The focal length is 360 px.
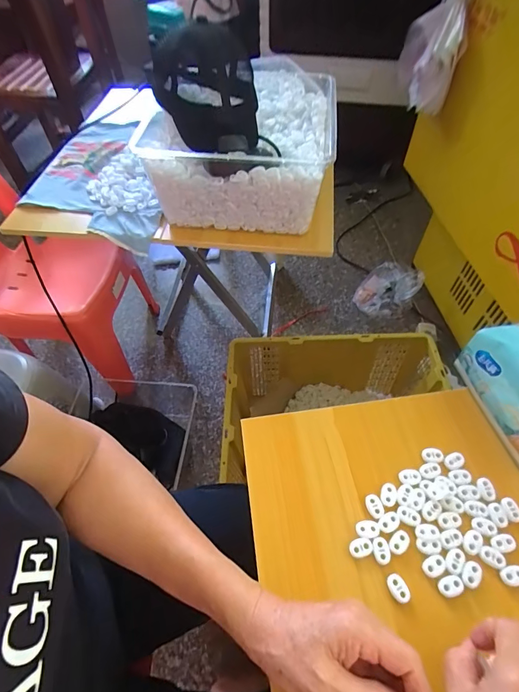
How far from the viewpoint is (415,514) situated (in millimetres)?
361

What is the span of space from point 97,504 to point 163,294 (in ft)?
3.356

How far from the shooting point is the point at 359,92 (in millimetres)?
1263

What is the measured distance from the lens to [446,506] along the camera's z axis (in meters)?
0.363

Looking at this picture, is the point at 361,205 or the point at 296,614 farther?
the point at 361,205

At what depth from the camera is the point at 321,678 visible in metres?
0.243

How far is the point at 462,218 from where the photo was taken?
3.552ft

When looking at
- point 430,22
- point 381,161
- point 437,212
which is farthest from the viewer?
point 381,161

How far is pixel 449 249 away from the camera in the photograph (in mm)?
1165

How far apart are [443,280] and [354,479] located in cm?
105.2

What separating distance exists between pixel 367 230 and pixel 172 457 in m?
1.077

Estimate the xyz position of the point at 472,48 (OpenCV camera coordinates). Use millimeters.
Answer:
(448, -626, 758)

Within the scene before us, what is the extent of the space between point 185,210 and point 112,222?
14.5 cm

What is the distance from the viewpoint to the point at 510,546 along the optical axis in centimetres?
34.2

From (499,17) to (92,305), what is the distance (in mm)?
1024

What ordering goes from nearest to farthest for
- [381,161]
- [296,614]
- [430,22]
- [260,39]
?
1. [296,614]
2. [430,22]
3. [260,39]
4. [381,161]

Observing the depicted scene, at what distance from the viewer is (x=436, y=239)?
116.3 cm

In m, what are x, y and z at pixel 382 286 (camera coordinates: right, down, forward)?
(0.404, -0.195, 1.184)

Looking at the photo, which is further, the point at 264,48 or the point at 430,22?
the point at 264,48

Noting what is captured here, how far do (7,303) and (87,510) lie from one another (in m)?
0.733

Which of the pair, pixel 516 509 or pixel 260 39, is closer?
pixel 516 509

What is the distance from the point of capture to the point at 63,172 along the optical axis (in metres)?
0.729

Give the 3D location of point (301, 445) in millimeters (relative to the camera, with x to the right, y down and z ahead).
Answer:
(47, 113, 408)
